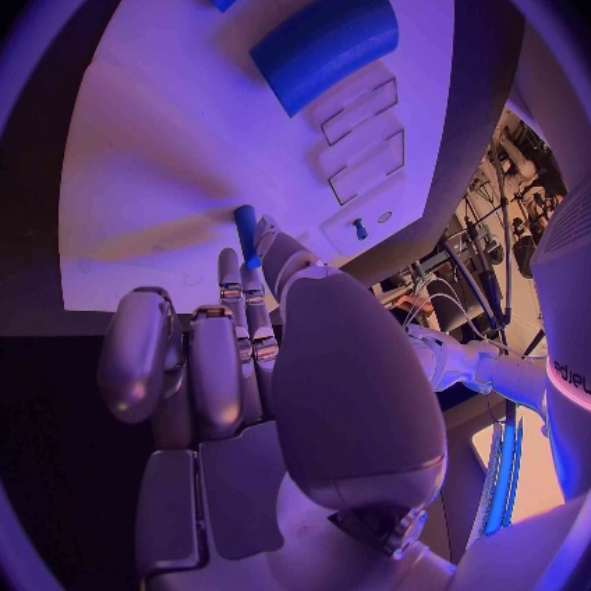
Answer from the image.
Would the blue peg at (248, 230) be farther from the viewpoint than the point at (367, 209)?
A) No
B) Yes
A)
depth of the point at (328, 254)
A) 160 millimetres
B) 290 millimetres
B)
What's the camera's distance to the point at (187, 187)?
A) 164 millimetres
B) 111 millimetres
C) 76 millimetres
B)
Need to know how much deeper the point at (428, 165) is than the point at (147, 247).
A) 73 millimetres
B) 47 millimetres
B)
